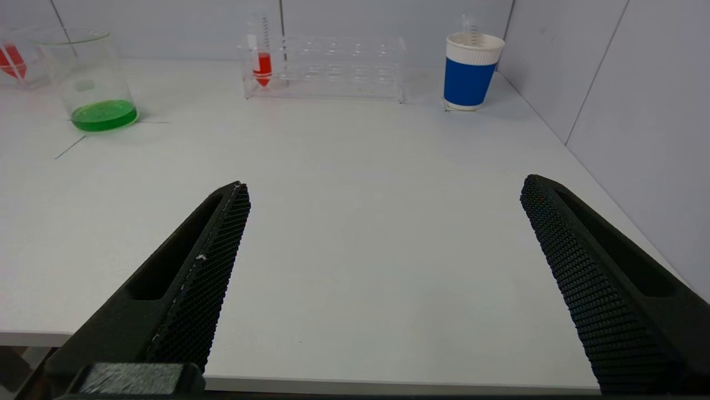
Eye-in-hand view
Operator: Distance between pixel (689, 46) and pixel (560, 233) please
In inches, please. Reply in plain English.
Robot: roughly 11.9 inches
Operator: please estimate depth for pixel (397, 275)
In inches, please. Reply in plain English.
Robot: It's about 11.0 inches away.
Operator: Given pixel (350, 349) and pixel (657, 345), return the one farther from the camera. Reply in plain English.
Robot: Pixel (350, 349) sits farther back.
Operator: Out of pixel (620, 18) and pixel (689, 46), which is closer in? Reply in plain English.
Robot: Pixel (689, 46) is closest.
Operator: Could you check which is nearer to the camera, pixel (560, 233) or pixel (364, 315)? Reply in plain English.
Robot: That would be pixel (560, 233).
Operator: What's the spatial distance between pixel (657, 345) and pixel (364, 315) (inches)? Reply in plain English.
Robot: I get 7.7 inches.
